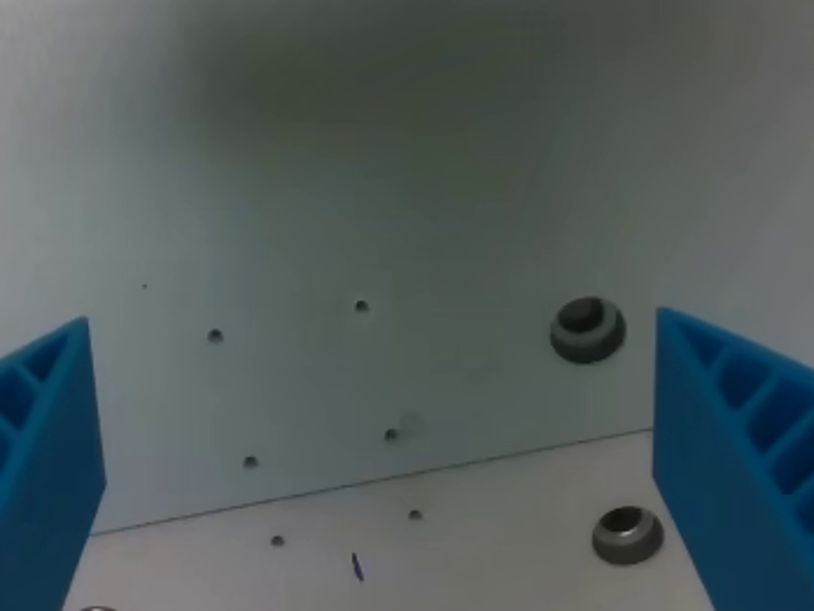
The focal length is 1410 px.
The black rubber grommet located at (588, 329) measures 18 mm across.
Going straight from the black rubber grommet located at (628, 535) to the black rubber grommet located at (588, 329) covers 61 mm.
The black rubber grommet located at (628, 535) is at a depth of 369 mm.
